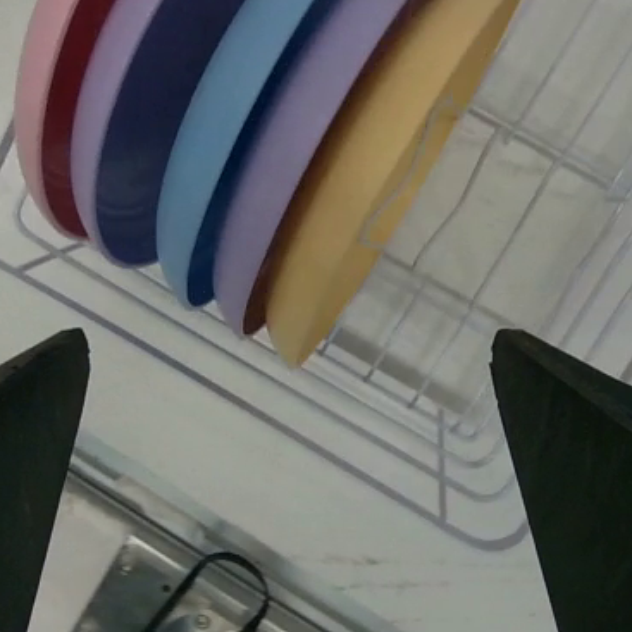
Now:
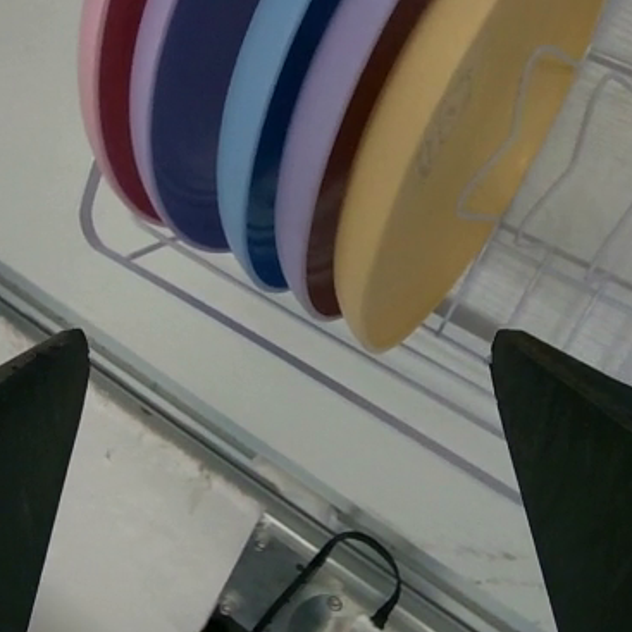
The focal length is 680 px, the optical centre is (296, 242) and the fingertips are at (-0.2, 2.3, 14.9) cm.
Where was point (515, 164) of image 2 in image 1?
[406, 199]
